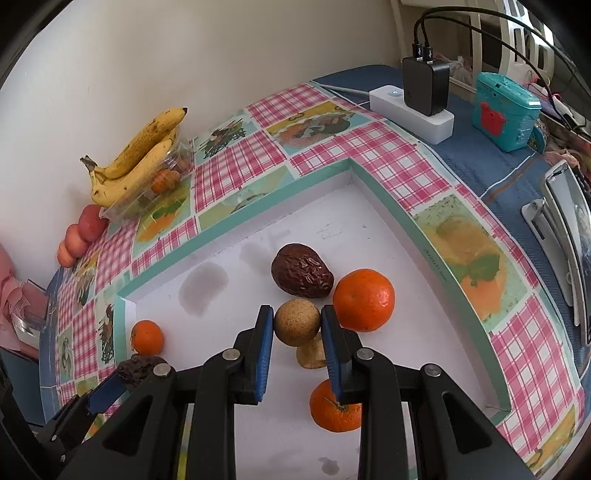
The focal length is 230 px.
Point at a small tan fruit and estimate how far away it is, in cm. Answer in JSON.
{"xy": [296, 324], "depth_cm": 10.8}
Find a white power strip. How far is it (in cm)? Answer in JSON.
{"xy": [386, 100], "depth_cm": 22.0}
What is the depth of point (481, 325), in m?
0.093
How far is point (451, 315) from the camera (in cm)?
12.3
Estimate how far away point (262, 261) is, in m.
0.193
